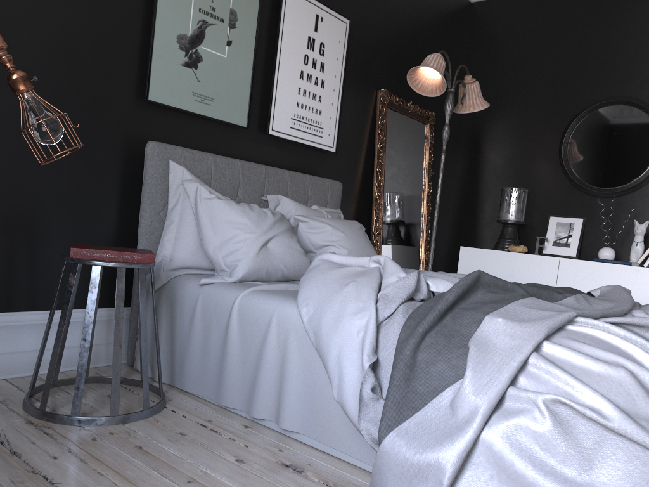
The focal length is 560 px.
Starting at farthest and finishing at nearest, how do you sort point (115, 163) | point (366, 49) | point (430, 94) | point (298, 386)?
point (366, 49)
point (430, 94)
point (115, 163)
point (298, 386)

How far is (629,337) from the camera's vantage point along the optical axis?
1919 mm

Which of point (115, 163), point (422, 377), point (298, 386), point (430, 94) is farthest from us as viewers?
point (430, 94)

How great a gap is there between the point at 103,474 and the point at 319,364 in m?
0.89

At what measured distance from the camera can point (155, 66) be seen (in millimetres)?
3212

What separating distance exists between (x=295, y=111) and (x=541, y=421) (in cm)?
310

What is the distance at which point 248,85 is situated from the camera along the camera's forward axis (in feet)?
12.3

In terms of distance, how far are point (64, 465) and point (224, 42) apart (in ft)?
8.69

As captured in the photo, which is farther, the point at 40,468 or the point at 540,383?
the point at 40,468

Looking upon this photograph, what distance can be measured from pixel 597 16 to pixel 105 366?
17.2 ft

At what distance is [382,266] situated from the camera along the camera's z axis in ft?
8.53

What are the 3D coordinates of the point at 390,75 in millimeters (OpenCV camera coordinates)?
(601, -1629, 5099)

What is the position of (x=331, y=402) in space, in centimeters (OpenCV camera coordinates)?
(3, 60, 228)

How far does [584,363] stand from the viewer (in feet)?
5.59

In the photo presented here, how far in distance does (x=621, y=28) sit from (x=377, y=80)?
2339mm

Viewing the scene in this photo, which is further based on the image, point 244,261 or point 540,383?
point 244,261

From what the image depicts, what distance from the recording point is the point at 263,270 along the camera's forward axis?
300cm

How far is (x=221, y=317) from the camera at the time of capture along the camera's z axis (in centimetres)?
272

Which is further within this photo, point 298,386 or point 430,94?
point 430,94

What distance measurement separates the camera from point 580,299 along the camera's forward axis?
2504 mm

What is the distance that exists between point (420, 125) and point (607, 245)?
6.79ft

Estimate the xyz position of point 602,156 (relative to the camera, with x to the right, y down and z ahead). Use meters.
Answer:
(2.57, -0.91, 5.21)

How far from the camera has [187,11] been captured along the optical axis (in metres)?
3.33
